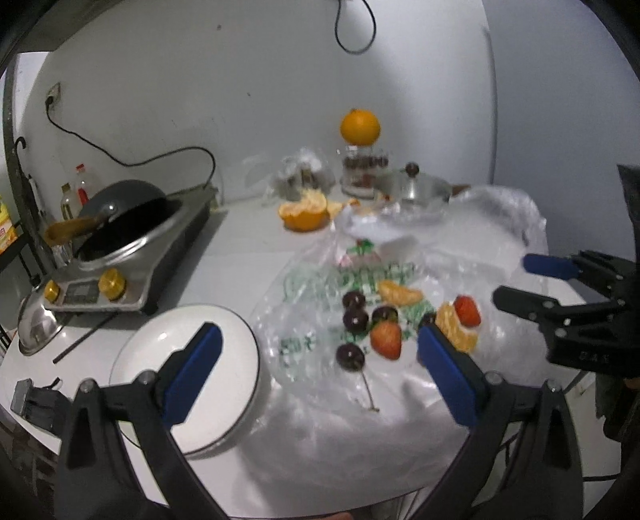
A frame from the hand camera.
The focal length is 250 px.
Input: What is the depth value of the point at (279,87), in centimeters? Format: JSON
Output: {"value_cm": 52.9}
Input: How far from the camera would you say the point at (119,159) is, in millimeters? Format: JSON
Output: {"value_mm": 523}
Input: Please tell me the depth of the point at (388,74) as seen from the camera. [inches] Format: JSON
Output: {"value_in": 21.2}
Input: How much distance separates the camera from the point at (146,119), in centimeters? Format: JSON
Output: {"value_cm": 48.8}
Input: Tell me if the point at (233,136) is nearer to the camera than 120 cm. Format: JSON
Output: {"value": true}
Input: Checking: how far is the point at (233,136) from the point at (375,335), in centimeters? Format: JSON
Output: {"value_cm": 61.2}
